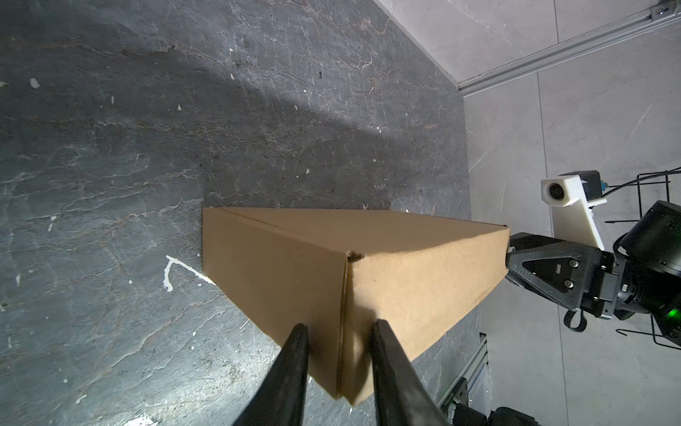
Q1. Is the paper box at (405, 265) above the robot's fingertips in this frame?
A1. yes

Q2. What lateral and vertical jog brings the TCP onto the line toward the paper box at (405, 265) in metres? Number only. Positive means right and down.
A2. [0.028, -0.019]

